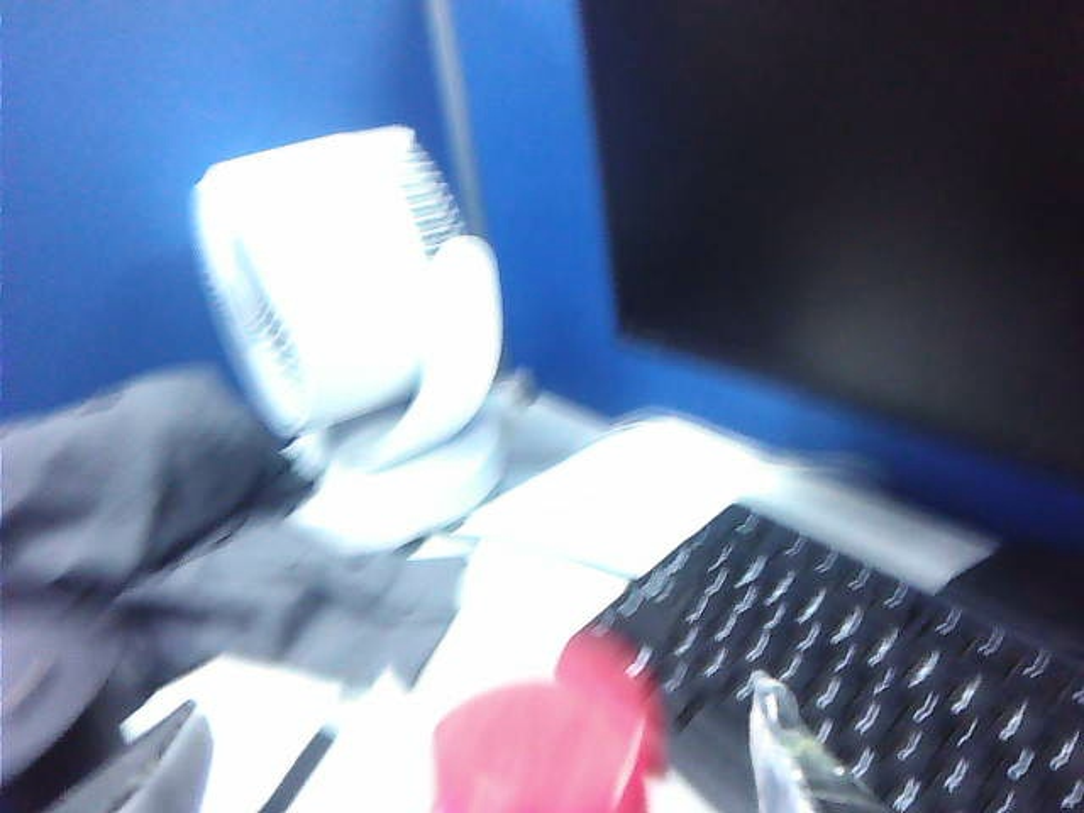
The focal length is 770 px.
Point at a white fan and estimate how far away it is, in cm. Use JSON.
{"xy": [356, 300], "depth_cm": 50.7}
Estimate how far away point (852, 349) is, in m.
0.327
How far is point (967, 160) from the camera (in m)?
0.261
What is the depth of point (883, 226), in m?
0.294
